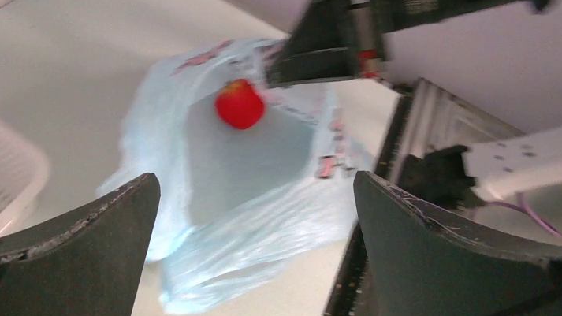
lateral offset of the light-blue plastic bag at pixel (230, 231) from the gripper fingers?
Answer: 20 mm left.
What is the depth gap between the gripper fingertips and the light-blue plastic bag, along the approach direction only?
Answer: 27 mm.
